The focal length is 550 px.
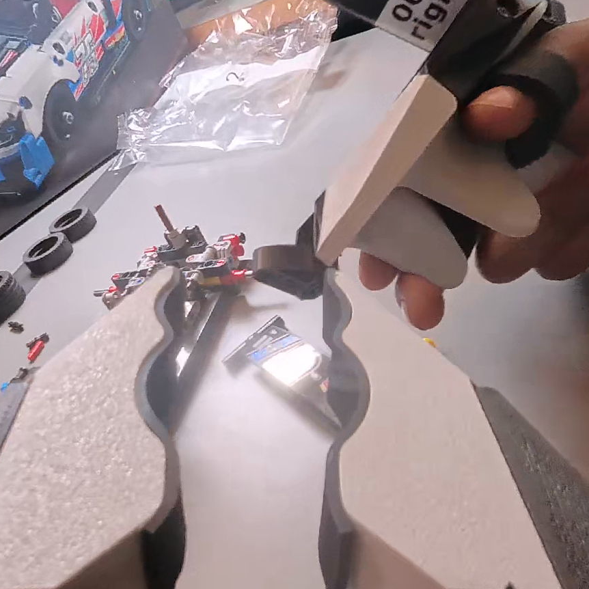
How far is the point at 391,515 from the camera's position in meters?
0.07

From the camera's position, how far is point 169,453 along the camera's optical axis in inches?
3.10

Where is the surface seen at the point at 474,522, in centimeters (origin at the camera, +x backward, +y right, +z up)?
(-7.2, 2.3, -3.0)

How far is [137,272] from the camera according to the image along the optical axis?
353mm

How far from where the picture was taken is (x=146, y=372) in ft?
0.31

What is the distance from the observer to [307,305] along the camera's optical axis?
309 mm

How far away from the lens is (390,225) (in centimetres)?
20.2

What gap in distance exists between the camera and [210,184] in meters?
0.48

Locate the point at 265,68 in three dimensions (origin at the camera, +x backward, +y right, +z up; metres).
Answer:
(-0.583, -0.034, 0.230)

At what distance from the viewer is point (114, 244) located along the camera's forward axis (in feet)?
1.50

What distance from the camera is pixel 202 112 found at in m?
0.58
